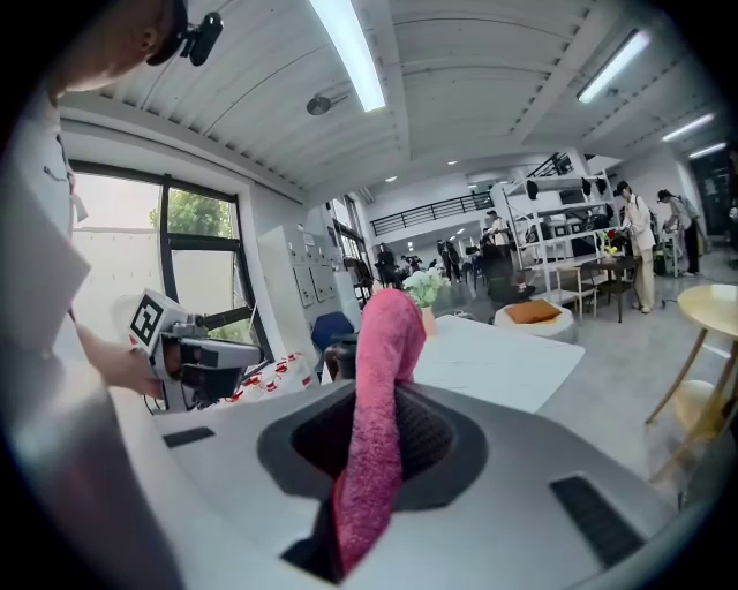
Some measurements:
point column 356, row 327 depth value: 2.8m
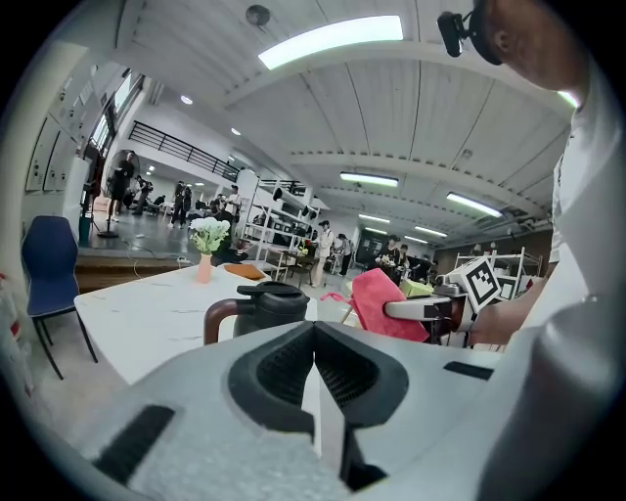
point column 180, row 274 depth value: 0.5m
